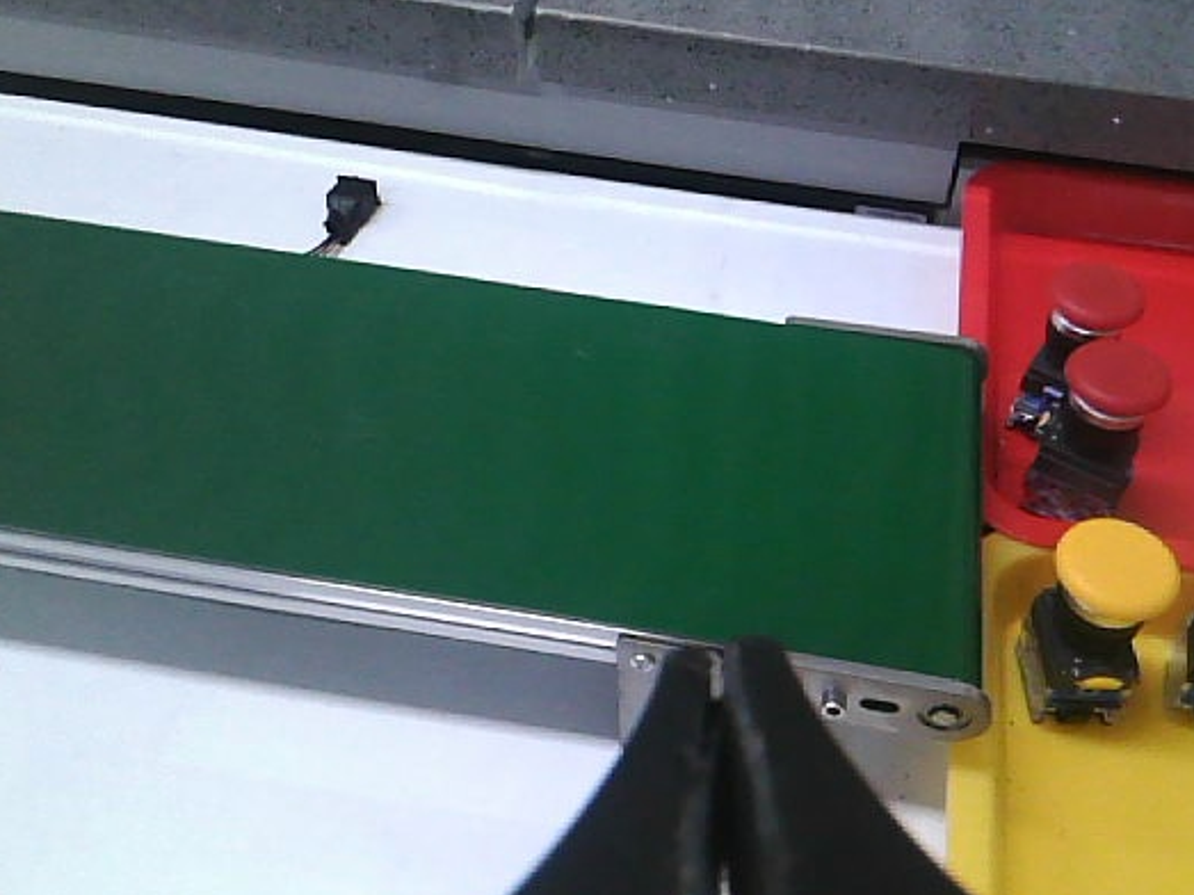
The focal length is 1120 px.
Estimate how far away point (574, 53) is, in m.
0.561
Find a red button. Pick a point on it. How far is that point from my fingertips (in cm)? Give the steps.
Where the fingertips would meet: pixel (745, 734), depth ≈ 11.7 cm
Red button: pixel (1096, 297), depth ≈ 44.4 cm
Ahead = object depth - fingertip depth = 44.4 - 11.7 = 32.7 cm
Right of the fingertips ≈ 14.7 cm
Down from the fingertips ≈ -8.2 cm
Distance = √(ahead² + right² + down²) = √(32.7² + 14.7² + (-8.2)²) = 36.8 cm
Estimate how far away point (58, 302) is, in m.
0.431
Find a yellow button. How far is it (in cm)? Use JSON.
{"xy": [1117, 571], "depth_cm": 35.3}
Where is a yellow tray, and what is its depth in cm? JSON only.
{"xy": [1183, 857], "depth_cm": 36.7}
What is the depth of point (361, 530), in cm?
36.2
